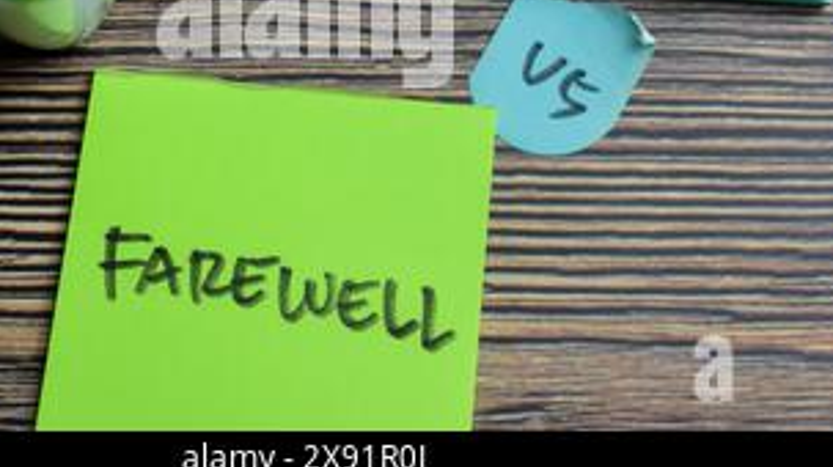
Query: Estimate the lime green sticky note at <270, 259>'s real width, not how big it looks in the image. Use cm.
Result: Approx. 7.9 centimeters
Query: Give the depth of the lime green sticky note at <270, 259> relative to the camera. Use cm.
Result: Approx. 40.7 centimeters
